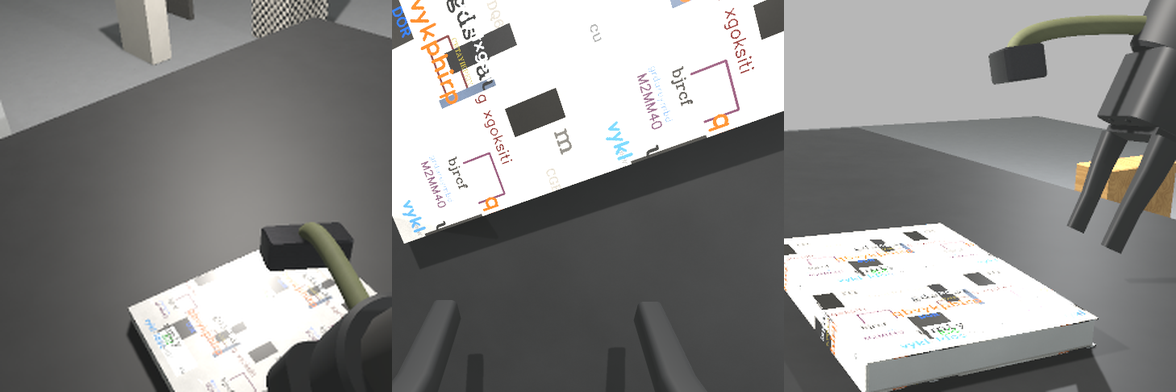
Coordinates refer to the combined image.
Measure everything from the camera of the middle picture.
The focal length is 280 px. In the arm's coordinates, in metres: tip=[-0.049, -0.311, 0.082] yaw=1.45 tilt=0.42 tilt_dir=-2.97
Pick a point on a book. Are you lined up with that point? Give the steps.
Book: pixel (556, 88)
Spot straight below the gripper: (558, 272)
Offset right in the picture ≈ 0.000 m
Offset up in the picture ≈ 0.096 m
Picture right, in the arm's axes = (cos(yaw), sin(yaw)) = (cos(1.45), sin(1.45)) = (0.121, 0.993)
Picture up, in the arm's axes = (-sin(yaw), cos(yaw)) = (-0.993, 0.121)
Move = offset right × picture right + offset up × picture up = 0.000 × (0.121, 0.993) + 0.096 × (-0.993, 0.121) = (-0.095, 0.012) m
New position = tip + move = (-0.049, -0.311) + (-0.095, 0.012) = (-0.144, -0.299) m
Length of the move = √((-0.095)² + 0.012²) = 0.096 m
Lined up (within 0.02 m)? 0.096 ≥ 0.02, so no
